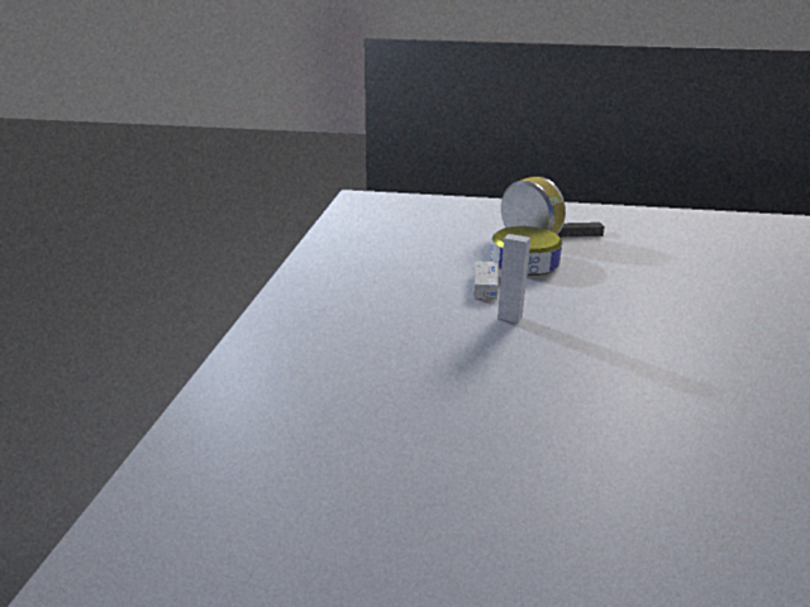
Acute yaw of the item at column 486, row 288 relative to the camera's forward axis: 6°
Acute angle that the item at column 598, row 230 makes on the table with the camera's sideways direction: 6°
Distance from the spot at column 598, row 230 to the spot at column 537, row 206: 4.7 inches
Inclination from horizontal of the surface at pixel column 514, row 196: 89°
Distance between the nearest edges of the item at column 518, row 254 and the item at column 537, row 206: 7.4 inches
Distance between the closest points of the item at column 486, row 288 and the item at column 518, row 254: 1.2 inches
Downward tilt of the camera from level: 27°
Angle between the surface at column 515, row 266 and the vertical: 0°
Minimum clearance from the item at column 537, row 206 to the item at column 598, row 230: 0.5 inches
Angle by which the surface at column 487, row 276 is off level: 0°
